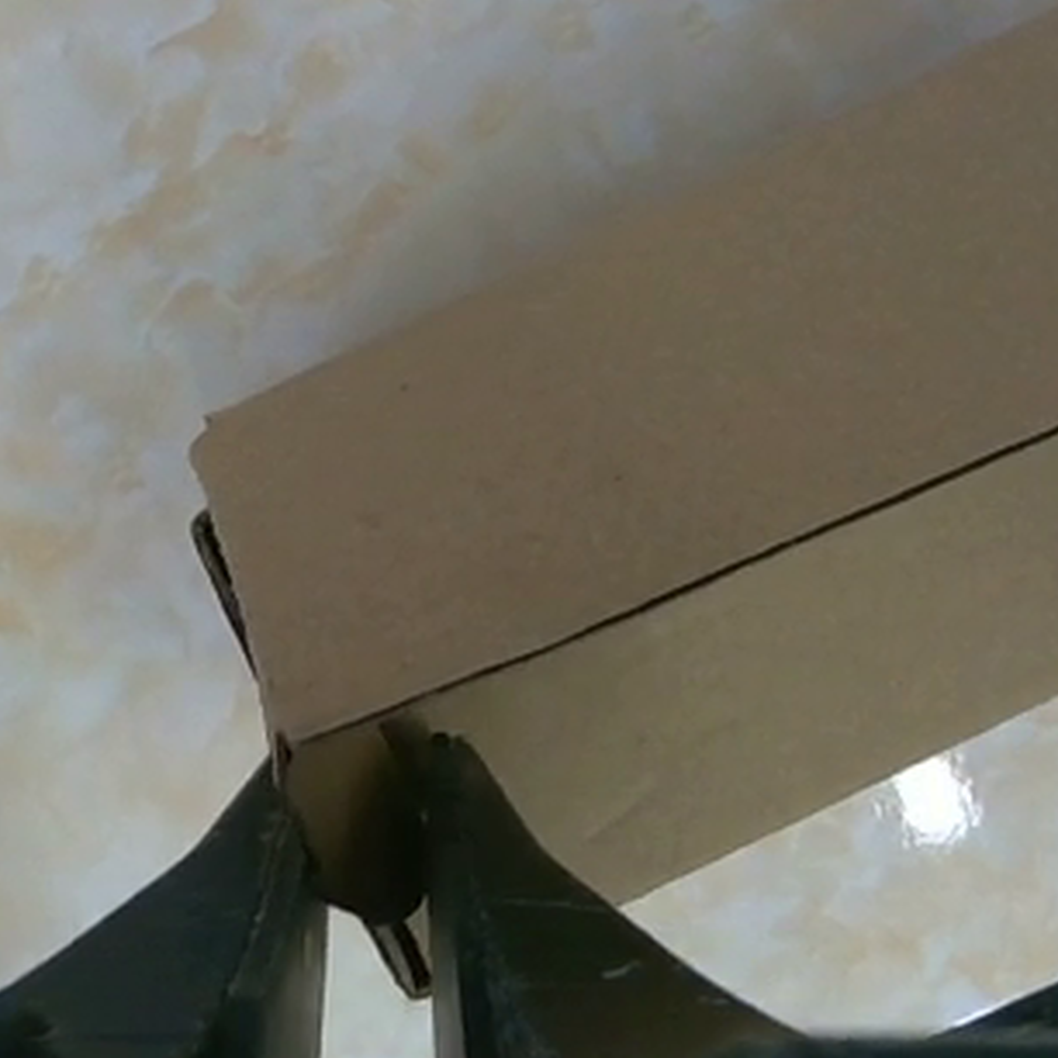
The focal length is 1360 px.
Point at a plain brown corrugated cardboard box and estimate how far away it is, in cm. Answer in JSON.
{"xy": [876, 440], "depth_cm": 14.0}
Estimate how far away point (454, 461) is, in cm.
15.4
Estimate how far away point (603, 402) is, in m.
0.153
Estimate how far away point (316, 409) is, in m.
0.168
